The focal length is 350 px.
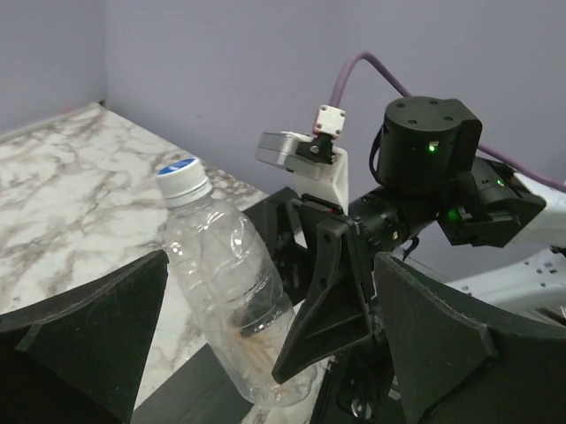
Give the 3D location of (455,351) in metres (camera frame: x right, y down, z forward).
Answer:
(0.039, 0.031, 0.079)

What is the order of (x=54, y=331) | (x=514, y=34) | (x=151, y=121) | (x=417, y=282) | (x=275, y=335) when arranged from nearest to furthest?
(x=54, y=331)
(x=417, y=282)
(x=275, y=335)
(x=514, y=34)
(x=151, y=121)

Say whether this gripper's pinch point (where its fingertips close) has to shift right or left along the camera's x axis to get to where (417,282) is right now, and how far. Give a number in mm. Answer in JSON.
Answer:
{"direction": "right", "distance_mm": 47}

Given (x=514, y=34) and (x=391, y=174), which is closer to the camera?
(x=391, y=174)

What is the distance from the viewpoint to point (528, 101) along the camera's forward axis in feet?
1.808

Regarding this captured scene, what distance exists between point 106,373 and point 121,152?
28.45 inches

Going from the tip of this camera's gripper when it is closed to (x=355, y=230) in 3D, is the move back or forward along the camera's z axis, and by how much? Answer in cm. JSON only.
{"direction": "forward", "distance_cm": 8.6}

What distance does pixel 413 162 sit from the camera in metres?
0.268

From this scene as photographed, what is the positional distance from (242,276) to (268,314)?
0.035 m

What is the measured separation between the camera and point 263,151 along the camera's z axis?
0.260m

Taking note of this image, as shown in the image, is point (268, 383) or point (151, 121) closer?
point (268, 383)

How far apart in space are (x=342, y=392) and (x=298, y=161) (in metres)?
0.396

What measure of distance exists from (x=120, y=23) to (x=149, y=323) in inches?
32.61

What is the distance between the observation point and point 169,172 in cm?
20.4

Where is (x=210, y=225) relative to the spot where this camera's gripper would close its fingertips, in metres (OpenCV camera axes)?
(-0.041, -0.013, 0.071)

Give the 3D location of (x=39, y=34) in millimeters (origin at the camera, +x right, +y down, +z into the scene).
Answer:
(-455, -336, 633)

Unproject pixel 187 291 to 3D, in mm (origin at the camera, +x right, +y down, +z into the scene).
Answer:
(-65, 50, 230)

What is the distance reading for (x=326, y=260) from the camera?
238 mm

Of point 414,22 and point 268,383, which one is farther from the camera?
point 414,22

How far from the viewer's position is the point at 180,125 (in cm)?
83.0

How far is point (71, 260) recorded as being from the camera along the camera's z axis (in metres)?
0.517

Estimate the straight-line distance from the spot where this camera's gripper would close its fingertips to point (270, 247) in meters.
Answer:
0.149

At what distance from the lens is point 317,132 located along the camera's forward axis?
232 millimetres

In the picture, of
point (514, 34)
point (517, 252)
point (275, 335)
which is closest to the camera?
point (275, 335)

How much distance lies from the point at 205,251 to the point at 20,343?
15.4cm

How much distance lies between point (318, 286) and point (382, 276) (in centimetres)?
11.1

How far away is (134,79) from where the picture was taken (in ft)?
2.655
